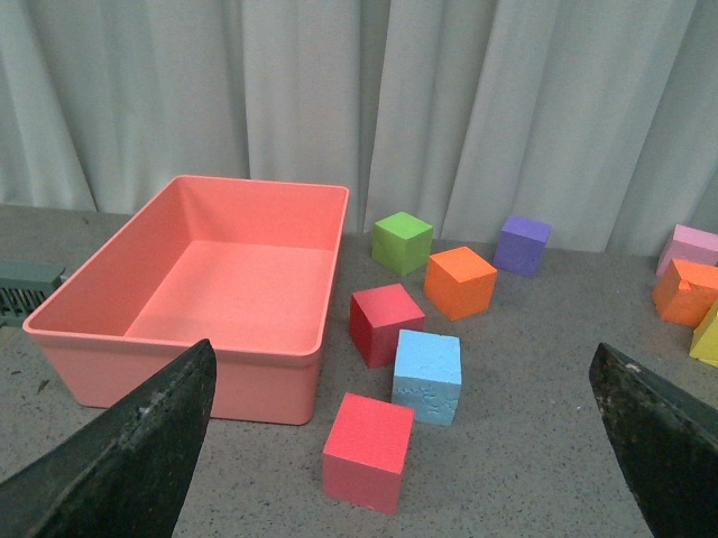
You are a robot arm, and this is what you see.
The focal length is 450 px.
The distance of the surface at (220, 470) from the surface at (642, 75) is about 66.2 cm.
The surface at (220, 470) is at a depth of 37.0 cm.
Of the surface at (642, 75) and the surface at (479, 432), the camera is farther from the surface at (642, 75).
